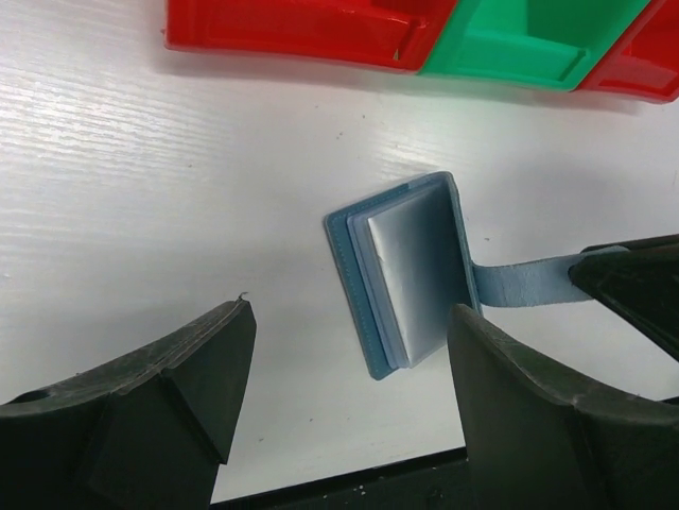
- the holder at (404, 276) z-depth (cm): 26
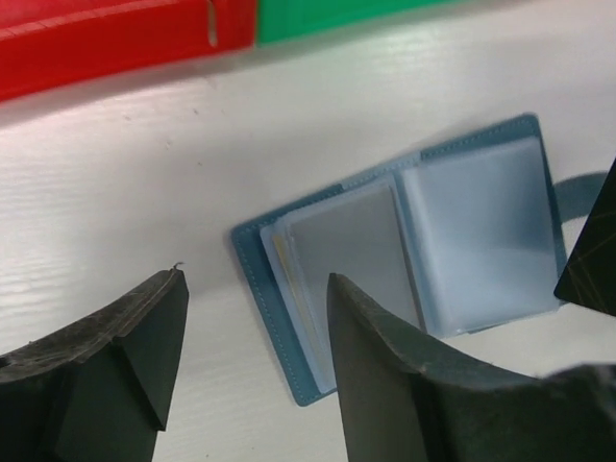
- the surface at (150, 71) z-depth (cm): 18
